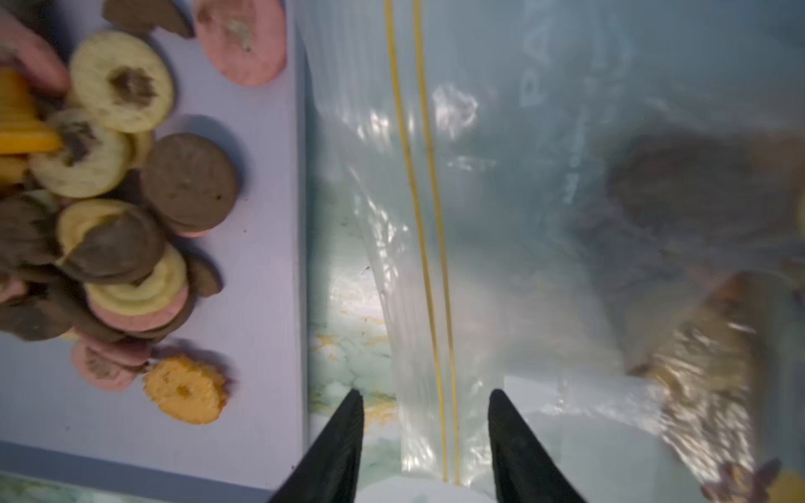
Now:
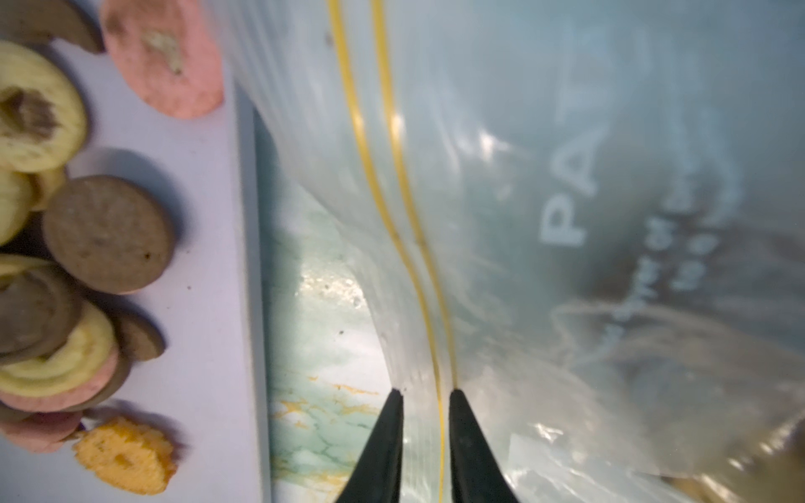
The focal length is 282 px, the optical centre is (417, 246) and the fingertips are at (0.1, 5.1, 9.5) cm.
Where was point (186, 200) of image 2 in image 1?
[247, 155]
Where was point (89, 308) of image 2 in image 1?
[169, 246]
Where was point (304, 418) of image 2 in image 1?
[336, 351]
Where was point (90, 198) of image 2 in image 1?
[179, 150]
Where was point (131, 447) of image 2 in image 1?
[192, 376]
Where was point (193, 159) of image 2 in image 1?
[255, 119]
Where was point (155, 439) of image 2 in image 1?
[211, 371]
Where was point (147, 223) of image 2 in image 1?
[220, 170]
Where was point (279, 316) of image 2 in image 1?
[316, 256]
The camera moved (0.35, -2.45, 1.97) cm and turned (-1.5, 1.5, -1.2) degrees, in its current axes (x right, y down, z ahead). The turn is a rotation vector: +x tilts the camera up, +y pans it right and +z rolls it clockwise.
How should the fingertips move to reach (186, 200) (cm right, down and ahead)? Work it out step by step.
Same point in image 1: (247, 155)
Lens distortion: small
Without the rotation = (247, 155) rotated by (1.5, -1.5, 1.2) degrees = (237, 141)
Parallax in y = 141 - 200 = -59 px
Pixels from centre = 141 - 246 = -105 px
Depth = (focal length · move down - pixels from centre · move ahead) / parallax = (282 · (-2.45) - (-105) · 1.97) / (-59) = (-690.9 - (-206.85)) / (-59) = -484.05 / (-59) = 8.2 cm
Right of the camera = (x - centre x) · depth / focal length = (186 - 417) · 8.2 / 282 = -6.7 cm
Down from the camera = (y - centre y) · depth / focal length = (200 - 246) · 8.2 / 282 = -1.3 cm
Offset = (right, down, depth) - fingertips = (-6.7, -1.3, 8.2) - (0.1, 5.1, 9.5) = (-6.8, -6.4, -1.3) cm
Would closing now pinch that exact spot? no
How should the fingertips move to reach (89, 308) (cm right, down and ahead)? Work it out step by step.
Same point in image 1: (169, 246)
Lens distortion: small
Without the rotation = (169, 246) rotated by (1.5, -1.5, 1.2) degrees = (156, 233)
Parallax in y = 233 - 308 = -75 px
Pixels from centre = 233 - 246 = -13 px
Depth = (focal length · move down - pixels from centre · move ahead) / parallax = (282 · (-2.45) - (-13) · 1.97) / (-75) = (-690.9 - (-25.61)) / (-75) = -665.29 / (-75) = 8.9 cm
Right of the camera ≈ -10.4 cm
Down from the camera ≈ 1.8 cm
Offset = (right, down, depth) - fingertips = (-10.4, 1.8, 8.9) - (0.1, 5.1, 9.5) = (-10.5, -3.3, -0.6) cm
Would closing now pinch that exact spot? no
